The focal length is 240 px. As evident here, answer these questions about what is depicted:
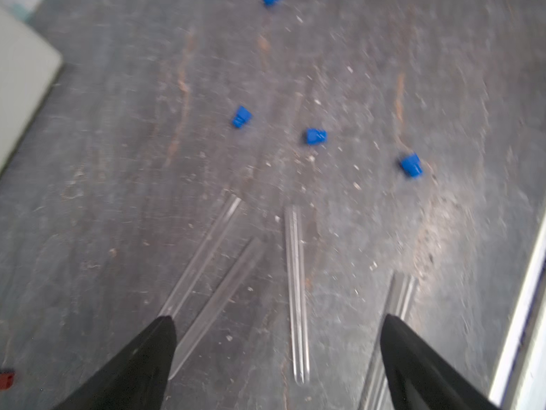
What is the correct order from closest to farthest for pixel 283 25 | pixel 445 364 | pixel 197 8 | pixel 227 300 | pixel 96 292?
pixel 445 364
pixel 227 300
pixel 96 292
pixel 283 25
pixel 197 8

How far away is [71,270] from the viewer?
27.0cm

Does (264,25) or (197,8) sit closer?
(264,25)

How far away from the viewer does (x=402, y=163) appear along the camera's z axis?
0.228 metres

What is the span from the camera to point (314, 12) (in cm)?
28.7

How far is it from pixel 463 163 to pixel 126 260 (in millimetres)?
363

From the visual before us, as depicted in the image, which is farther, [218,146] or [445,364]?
[218,146]

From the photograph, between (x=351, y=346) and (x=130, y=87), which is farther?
(x=130, y=87)

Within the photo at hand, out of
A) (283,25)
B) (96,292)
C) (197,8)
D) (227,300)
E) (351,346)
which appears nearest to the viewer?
(351,346)

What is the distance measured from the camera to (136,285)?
25.5cm

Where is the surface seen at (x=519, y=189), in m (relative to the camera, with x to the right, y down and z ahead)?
(0.233, -0.013, 0.218)

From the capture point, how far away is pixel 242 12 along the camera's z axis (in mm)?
303

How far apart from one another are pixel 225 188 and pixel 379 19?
0.856ft

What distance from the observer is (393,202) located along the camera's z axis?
23.2cm

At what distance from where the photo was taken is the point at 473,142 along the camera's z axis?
0.760 ft

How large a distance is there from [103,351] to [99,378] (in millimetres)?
238

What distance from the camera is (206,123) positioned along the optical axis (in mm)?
279

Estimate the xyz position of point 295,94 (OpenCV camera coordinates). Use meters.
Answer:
(0.027, -0.121, 0.270)

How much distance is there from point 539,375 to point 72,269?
1.484 feet

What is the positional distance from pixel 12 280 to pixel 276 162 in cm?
32.9

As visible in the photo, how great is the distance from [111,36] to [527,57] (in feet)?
1.676

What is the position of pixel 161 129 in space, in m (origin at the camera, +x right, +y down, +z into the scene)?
(-0.136, -0.086, 0.287)

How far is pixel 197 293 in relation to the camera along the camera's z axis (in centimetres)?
24.4
